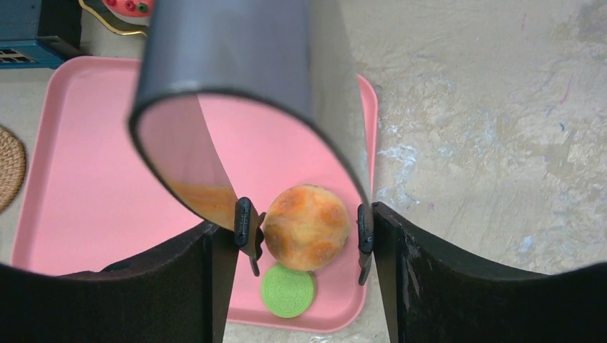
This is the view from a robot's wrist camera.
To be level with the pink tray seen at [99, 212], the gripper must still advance 0.067 metres.
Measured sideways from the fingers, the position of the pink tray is 0.188 metres to the left.
